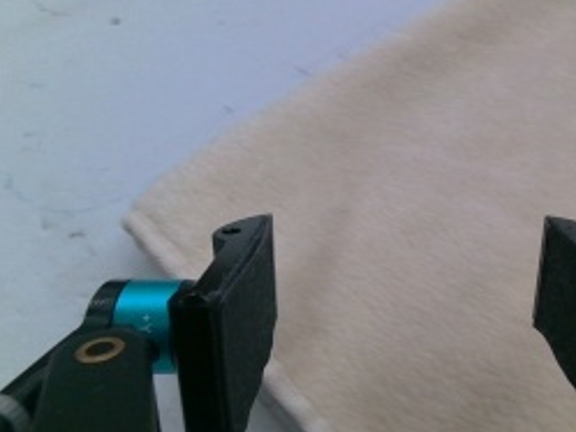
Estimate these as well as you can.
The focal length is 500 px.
Is the distance from the camera to the point at x=10, y=86 greater than the distance to the point at x=58, y=331? (yes/no) Yes.
How far is the towel seen at x=563, y=160 from where the picture was taken, in millimeters? Answer in a sentence. The towel seen at x=563, y=160 is at a depth of 201 mm.
Tell me the distance from the viewpoint to the point at x=278, y=33. Give it in millimeters. Answer in a sentence. Along the camera's viewing axis, the point at x=278, y=33 is 270 mm out.
Guess how far the point at x=486, y=54 is from the lens. Give it in millimeters. Answer in a sentence. Relative to the camera, the point at x=486, y=54 sits at a depth of 243 mm.
How big is the depth gap between the point at x=419, y=31 and the point at x=213, y=289, in millimeters? Answer in a sentence. The point at x=419, y=31 is more remote from the camera than the point at x=213, y=289 by 176 mm.
I want to know how far the point at x=410, y=84 is from the camera. Give it in millimeters. Answer in a sentence. Relative to the camera, the point at x=410, y=84 sits at a depth of 234 mm.
The point at x=419, y=31 is how far from the towel seen at x=563, y=160, in millimeters? Answer in a sentence. Measured in 3D, the distance from the towel seen at x=563, y=160 to the point at x=419, y=31 is 101 mm.
